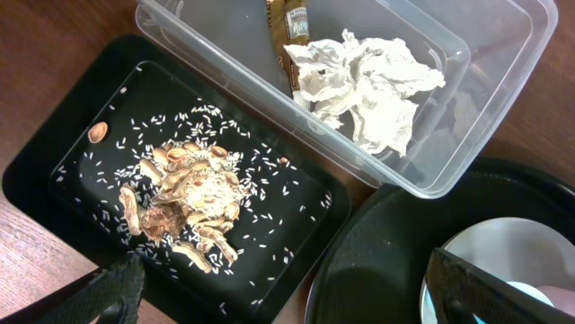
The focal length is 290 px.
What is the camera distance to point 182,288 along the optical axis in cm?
29.2

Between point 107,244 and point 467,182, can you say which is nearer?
point 107,244

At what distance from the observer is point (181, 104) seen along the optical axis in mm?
302

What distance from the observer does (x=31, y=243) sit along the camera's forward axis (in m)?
0.28

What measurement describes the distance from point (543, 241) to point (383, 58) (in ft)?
0.86

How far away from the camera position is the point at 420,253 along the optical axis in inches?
12.28

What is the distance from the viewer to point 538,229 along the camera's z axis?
12.10 inches

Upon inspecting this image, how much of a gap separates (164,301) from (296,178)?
17.1cm

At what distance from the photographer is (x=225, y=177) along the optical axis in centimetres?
29.7

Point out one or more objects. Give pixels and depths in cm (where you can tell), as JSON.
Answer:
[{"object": "clear box", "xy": [503, 99]}, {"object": "gold foil wrapper", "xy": [289, 26], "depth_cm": 28.6}, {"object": "shallow black tray", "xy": [54, 154], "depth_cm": 28.2}, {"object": "grey-green plate", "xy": [503, 252], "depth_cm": 31.3}, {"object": "crumpled white napkin", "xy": [368, 81], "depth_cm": 28.5}, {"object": "large round black tray", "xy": [377, 261], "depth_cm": 30.8}]

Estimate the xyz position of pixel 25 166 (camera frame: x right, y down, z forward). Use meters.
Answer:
(-0.240, 0.003, 0.264)

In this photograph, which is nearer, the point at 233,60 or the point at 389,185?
the point at 233,60

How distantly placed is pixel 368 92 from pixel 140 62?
23.5 centimetres

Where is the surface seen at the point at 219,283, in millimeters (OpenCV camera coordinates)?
(-69, 122, 295)

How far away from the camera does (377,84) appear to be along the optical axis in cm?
28.5

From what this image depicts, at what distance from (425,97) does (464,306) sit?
0.932ft

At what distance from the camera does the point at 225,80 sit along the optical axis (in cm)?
29.6

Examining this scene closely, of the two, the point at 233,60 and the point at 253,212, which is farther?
the point at 253,212
